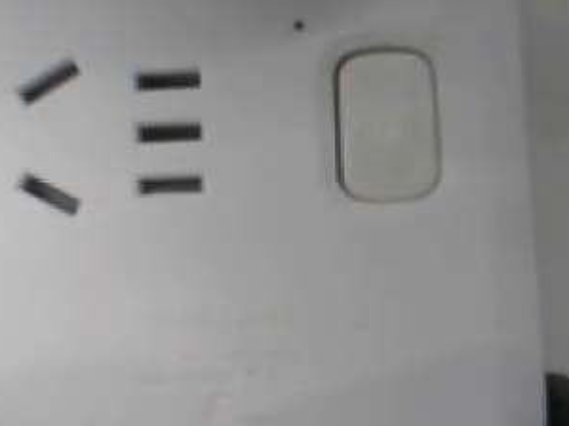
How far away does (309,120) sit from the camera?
0.109 m

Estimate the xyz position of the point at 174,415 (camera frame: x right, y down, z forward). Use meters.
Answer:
(-0.012, 0.022, 0.102)

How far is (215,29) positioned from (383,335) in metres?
0.040

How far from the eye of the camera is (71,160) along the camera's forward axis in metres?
0.107

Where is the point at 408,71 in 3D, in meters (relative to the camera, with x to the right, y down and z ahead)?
(0.014, -0.017, 0.111)

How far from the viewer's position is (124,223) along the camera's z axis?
10.6 centimetres

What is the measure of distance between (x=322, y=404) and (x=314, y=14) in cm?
4.5

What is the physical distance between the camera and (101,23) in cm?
11.1

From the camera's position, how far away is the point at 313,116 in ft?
0.359

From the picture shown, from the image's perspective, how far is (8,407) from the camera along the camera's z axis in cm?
10.2

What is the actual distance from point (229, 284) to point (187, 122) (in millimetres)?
20

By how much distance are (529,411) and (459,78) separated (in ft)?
0.127

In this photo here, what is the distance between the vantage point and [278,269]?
10.6 cm

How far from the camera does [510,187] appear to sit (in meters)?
0.110

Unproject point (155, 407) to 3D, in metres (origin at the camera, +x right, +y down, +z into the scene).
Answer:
(-0.014, 0.022, 0.102)

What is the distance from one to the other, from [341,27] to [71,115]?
0.033 metres

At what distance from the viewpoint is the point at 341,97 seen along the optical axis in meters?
0.110
